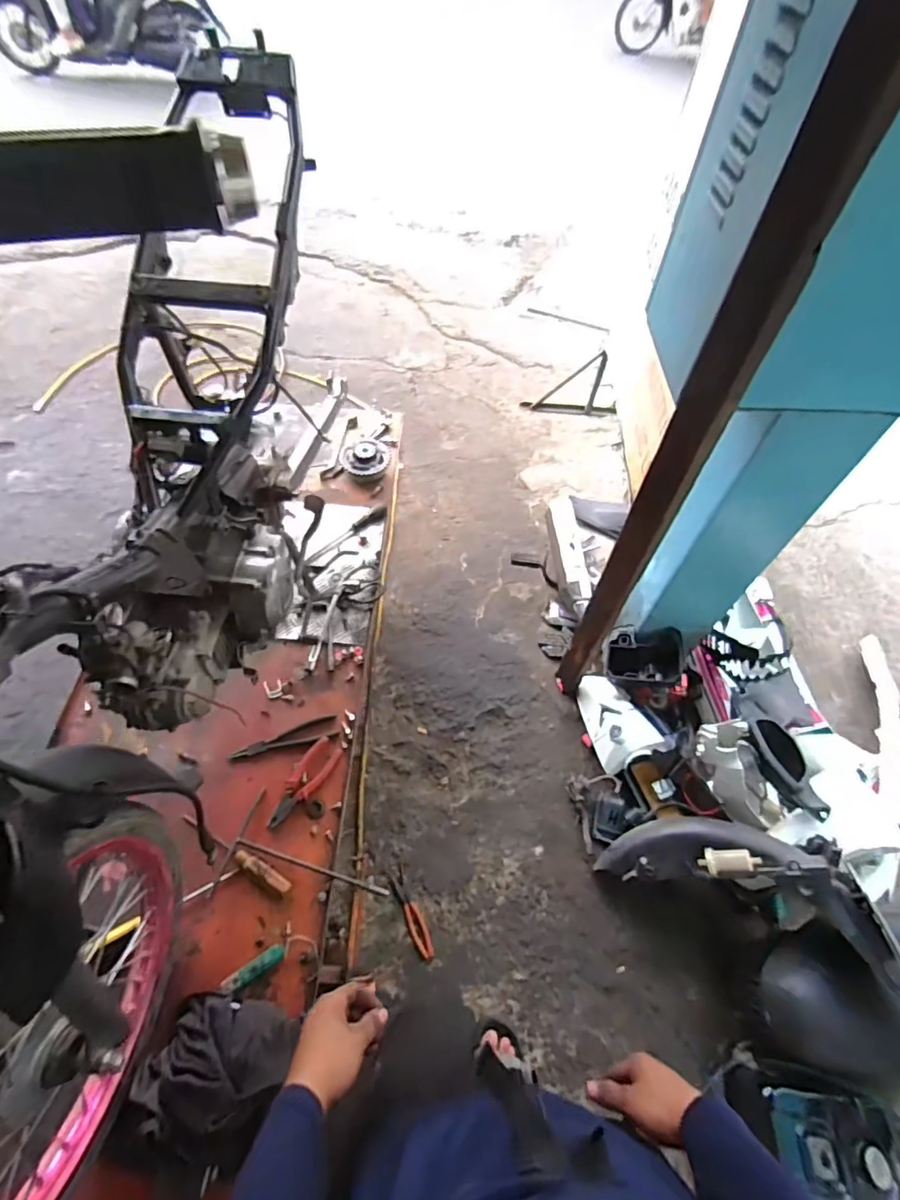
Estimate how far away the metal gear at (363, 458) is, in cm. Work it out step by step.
Edge pixels: (340, 459), (390, 459)
Real size parallel to the image plane ≈ 13.7 cm
Apparent size = 390 - 340 = 50 px
Focal length ≈ 520 px
Distance from the camera = focal length × real size / apparent size = 520 × 13.7 / 50 = 142.5 cm
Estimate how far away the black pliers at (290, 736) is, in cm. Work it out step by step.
Edge pixels: (231, 762), (337, 717)
Real size parallel to the image plane ≈ 23.4 cm
Apparent size = √((337 - 231)² + (762 - 717)²) = 115 px
Distance from the camera = focal length × real size / apparent size = 520 × 23.4 / 115 = 105.8 cm
